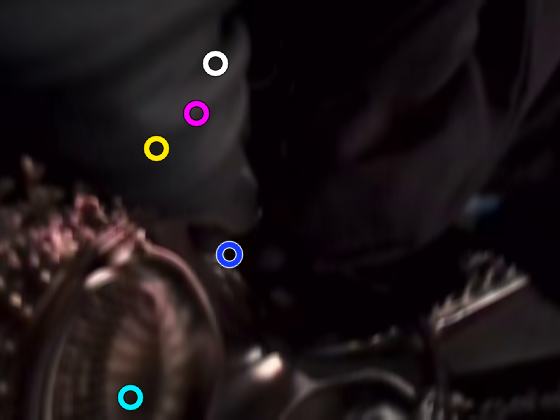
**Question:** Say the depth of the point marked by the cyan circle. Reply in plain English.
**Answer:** Somewhere near 9 cm.

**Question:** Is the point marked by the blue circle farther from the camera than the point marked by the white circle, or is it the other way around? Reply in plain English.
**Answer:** The point marked by the blue circle is the more distant one.

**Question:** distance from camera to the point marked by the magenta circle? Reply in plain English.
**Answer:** I'd estimate 7 cm.

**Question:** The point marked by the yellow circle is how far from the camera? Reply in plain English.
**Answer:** Roughly 7 cm from the viewpoint.

